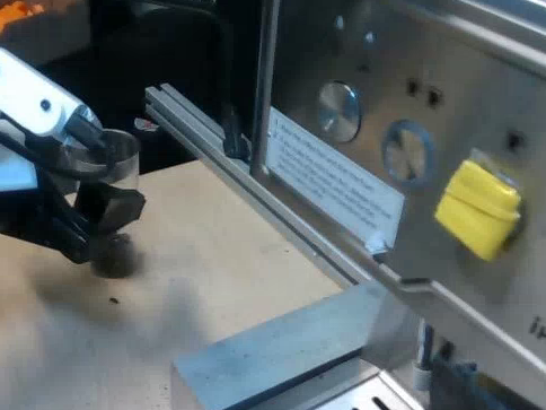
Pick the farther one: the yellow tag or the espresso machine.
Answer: the espresso machine
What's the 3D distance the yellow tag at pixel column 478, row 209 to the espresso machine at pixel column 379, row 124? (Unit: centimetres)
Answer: approximately 4.3 cm
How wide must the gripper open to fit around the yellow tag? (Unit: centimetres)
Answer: approximately 2.1 cm
